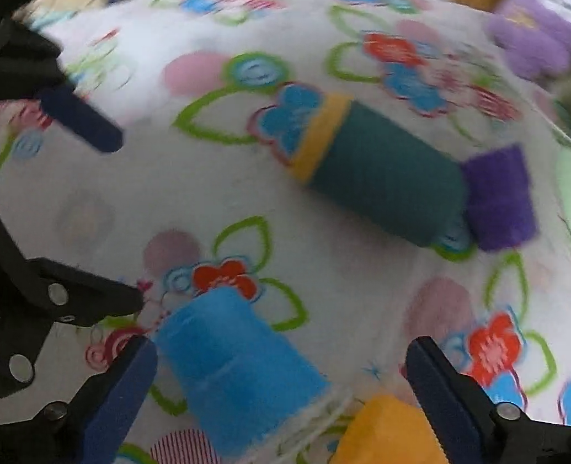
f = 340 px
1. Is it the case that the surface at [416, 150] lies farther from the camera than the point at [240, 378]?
yes
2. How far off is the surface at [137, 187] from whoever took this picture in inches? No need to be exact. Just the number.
8
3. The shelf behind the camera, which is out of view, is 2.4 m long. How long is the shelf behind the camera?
The shelf behind the camera is 2.4 m long.
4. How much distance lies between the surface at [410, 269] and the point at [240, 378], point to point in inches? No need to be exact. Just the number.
6
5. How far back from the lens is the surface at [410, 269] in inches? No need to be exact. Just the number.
9
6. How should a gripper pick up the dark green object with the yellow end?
Close the fingers gently across its narrower sides and lift it straight up.
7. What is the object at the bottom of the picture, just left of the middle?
A bright blue block-like object
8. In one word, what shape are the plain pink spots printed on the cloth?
Round
